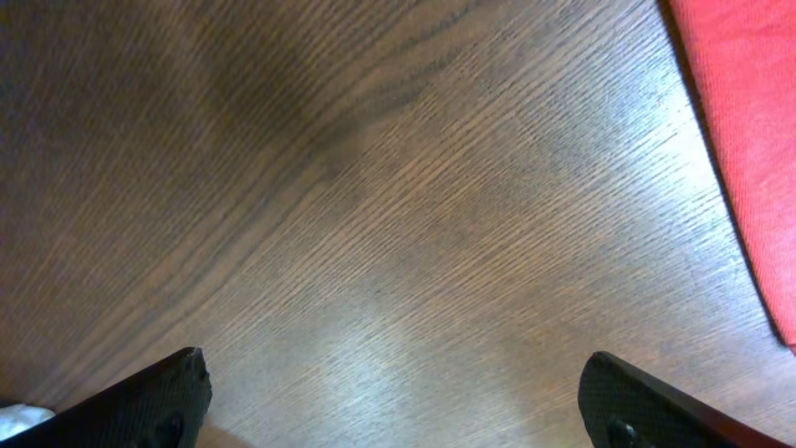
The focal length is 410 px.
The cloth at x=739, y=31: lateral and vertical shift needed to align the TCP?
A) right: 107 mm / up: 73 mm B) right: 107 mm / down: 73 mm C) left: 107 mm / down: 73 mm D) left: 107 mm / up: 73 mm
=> A
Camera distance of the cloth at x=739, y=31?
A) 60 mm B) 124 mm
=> B
